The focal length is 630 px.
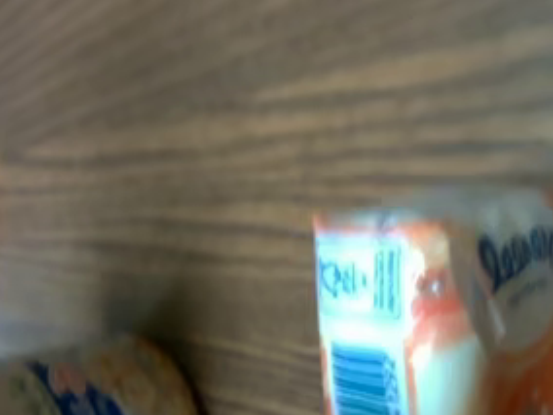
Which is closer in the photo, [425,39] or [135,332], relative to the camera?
[425,39]

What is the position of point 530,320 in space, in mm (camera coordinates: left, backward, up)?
(-41, -97, -18)

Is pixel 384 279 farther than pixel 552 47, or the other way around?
pixel 552 47

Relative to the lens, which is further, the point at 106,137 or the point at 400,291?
the point at 106,137

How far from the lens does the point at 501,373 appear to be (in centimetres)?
8.9

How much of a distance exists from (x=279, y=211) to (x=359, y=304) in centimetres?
8.8

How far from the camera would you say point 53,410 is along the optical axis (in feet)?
0.595

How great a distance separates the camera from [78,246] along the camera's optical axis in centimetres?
25.7

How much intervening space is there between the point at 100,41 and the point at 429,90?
13.7 cm

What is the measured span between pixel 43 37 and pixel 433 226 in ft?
0.717

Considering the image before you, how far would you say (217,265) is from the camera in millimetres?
198

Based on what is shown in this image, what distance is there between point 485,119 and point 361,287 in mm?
59

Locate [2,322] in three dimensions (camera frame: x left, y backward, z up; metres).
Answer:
(0.120, -0.311, -0.052)

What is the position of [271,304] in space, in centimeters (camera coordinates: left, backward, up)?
(0.1, -18.2, -2.8)

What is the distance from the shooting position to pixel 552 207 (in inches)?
4.38

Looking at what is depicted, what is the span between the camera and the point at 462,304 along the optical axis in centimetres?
8.4

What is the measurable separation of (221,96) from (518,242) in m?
0.114

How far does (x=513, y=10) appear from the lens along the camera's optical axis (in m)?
0.123

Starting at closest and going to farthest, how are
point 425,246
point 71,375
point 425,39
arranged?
point 425,246
point 425,39
point 71,375

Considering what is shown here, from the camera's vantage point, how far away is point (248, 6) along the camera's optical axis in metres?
0.180

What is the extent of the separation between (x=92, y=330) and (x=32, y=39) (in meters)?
0.114

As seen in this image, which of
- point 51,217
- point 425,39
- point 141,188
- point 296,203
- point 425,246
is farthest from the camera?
point 51,217

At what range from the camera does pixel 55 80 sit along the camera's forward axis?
25.9 cm
